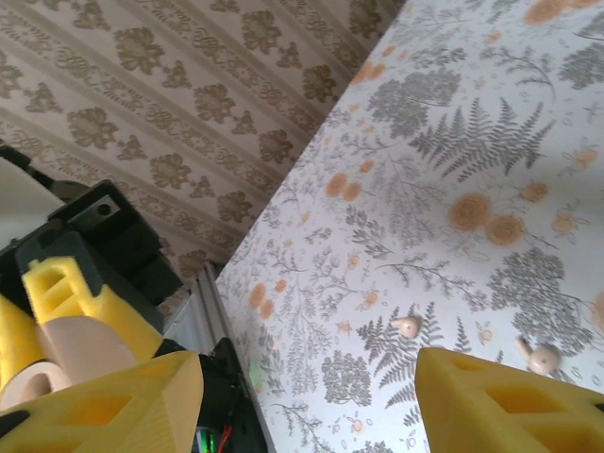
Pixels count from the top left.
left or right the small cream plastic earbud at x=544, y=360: right
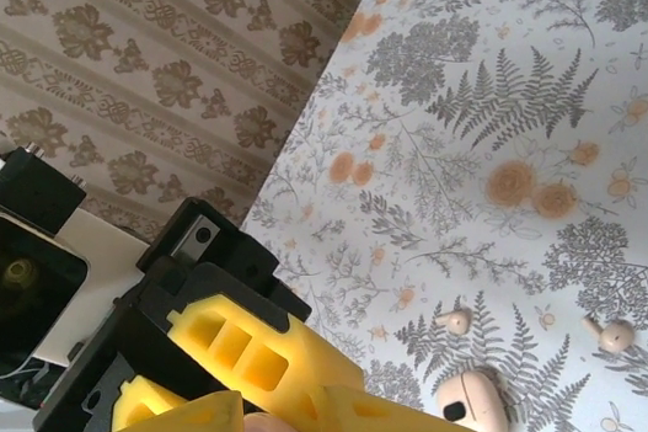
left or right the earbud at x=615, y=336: right
